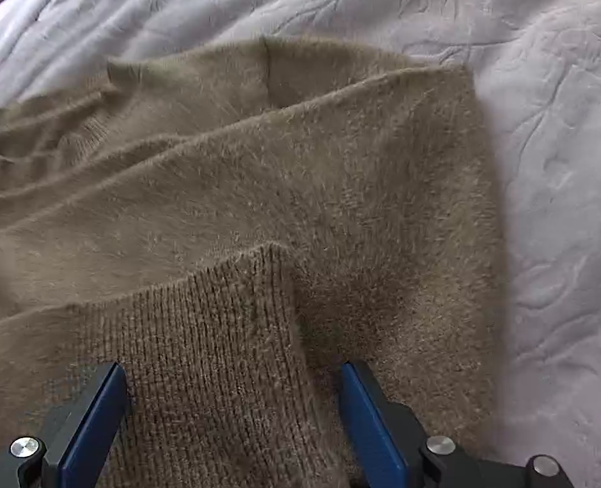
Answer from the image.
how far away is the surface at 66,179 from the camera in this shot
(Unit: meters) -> 0.184 m.
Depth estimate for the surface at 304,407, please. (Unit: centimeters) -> 10.0 cm.
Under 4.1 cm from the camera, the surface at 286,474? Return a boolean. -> False
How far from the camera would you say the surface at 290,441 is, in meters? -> 0.096 m.
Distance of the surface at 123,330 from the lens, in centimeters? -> 11.4 cm.
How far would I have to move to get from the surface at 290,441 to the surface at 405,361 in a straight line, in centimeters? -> 3.9 cm.
